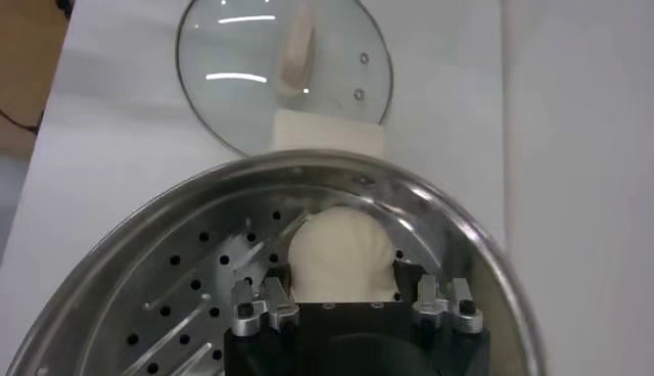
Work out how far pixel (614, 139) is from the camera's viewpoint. 398 mm from the camera.
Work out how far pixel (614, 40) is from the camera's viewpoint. 408 mm from the camera.
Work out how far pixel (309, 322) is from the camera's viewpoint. 153 mm from the camera.
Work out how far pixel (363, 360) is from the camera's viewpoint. 126 mm from the camera.
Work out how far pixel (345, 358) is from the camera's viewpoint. 128 mm from the camera.
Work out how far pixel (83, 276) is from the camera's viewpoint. 166 mm from the camera.
